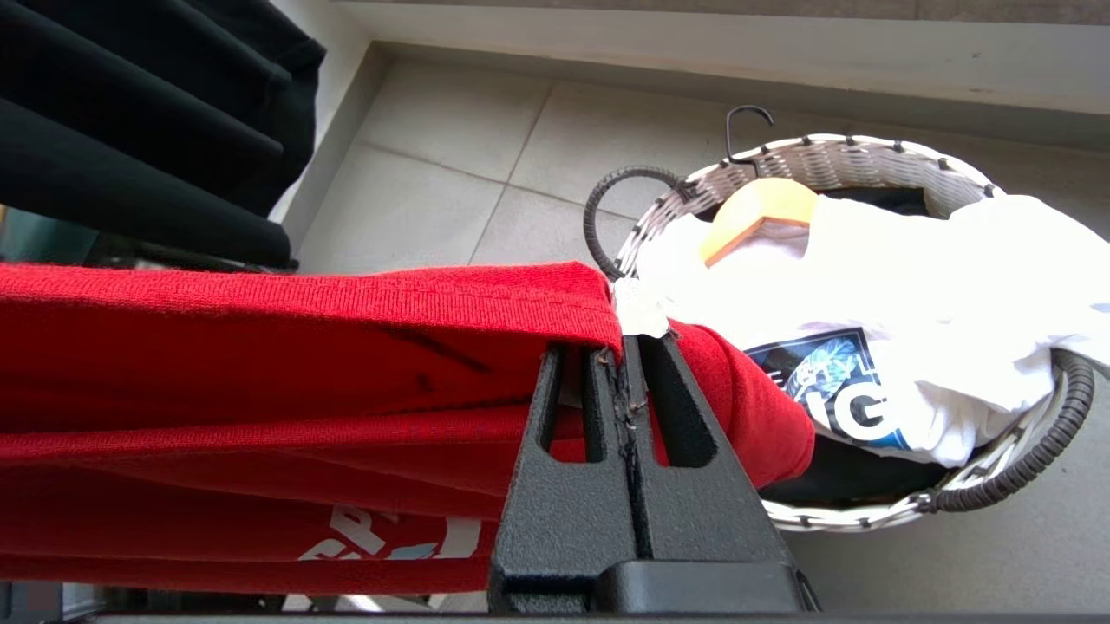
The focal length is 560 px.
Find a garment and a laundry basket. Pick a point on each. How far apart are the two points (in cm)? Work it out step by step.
Garment: pixel (861, 313), depth ~ 46.8 cm
Laundry basket: pixel (834, 161), depth ~ 54.9 cm
Difference in the image plane ~ 15.0 cm
Depth difference = 54.9 - 46.8 = 8.1 cm
Distance = sqrt(difference in the image plane**2 + depth difference**2) = sqrt(15.0**2 + 8.1**2) = 17.0 cm
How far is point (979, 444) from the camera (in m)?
0.42
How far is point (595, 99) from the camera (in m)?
1.15
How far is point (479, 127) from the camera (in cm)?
130.9
